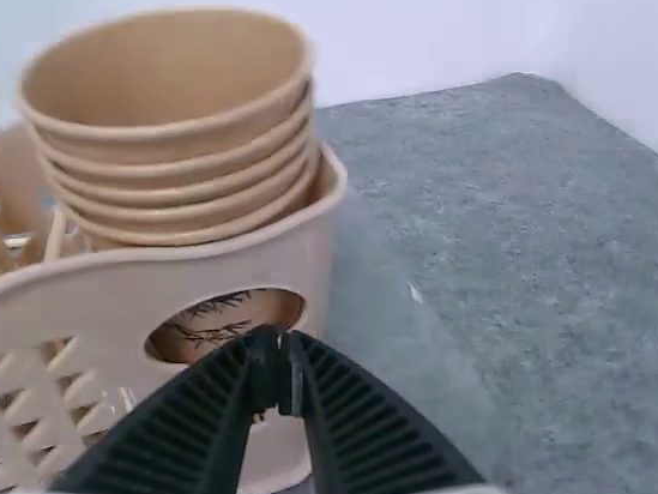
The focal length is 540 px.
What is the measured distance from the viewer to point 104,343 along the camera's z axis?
149mm

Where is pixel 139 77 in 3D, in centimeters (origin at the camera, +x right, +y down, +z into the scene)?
(-5.9, -5.2, 16.6)

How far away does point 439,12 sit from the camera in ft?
1.689

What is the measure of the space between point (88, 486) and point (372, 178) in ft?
1.215

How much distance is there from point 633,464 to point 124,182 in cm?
26.5

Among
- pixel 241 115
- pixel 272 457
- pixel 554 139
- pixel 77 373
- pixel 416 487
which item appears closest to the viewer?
pixel 416 487

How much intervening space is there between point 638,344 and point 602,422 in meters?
0.064

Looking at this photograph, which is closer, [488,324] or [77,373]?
[77,373]

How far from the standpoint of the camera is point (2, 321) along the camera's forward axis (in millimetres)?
131

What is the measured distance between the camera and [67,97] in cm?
14.9

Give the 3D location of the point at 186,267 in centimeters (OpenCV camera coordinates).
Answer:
(-3.8, 0.6, 14.2)

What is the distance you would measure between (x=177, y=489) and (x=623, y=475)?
0.821 feet

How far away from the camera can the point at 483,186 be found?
427mm

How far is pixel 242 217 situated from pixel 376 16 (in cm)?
41.0

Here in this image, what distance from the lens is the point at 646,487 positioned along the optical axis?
0.255 metres

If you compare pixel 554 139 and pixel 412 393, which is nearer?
pixel 412 393

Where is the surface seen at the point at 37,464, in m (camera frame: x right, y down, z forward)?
(-0.094, 0.070, 0.175)

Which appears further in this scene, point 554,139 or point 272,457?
point 554,139

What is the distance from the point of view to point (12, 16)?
377mm

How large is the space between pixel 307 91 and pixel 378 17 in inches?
15.42

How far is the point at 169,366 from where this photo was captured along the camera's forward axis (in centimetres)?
16.9

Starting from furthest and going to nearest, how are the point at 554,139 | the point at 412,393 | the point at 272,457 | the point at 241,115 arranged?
the point at 554,139, the point at 412,393, the point at 272,457, the point at 241,115

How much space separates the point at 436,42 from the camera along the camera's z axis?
535 millimetres
